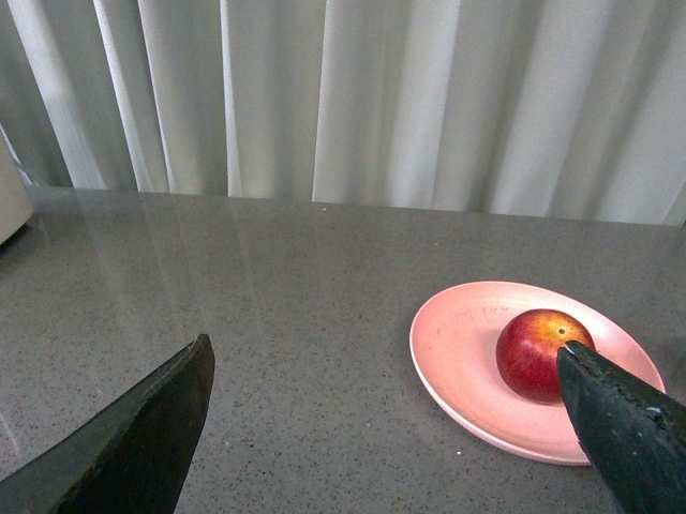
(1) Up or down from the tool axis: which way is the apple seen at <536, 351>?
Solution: down
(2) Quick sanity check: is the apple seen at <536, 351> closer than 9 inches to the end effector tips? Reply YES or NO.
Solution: NO
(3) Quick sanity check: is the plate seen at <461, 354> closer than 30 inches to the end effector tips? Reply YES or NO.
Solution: YES
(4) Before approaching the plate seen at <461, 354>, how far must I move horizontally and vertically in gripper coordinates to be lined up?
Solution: right: 4.4 inches, down: 8.9 inches
